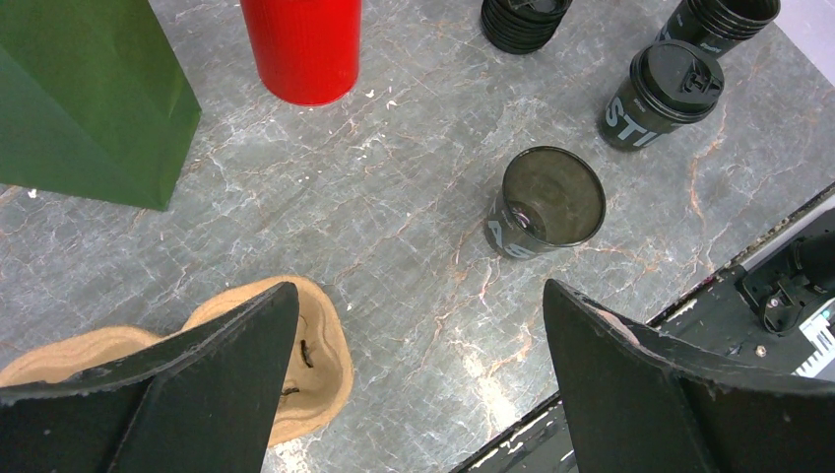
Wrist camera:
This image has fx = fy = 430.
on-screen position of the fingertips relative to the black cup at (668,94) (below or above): below
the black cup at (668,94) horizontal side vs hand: right
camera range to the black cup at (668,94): 15 inches
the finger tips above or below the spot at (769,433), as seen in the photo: above
